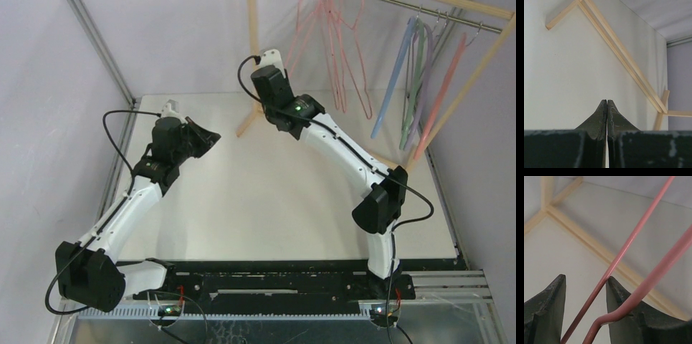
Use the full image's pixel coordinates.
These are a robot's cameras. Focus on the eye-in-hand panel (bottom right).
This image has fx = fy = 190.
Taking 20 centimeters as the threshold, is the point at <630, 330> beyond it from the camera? No
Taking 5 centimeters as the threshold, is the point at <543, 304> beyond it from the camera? Yes
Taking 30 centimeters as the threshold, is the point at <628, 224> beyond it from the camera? Yes
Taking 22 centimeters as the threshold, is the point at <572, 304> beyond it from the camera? Yes
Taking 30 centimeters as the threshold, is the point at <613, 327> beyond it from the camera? No
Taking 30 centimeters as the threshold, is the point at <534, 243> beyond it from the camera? Yes
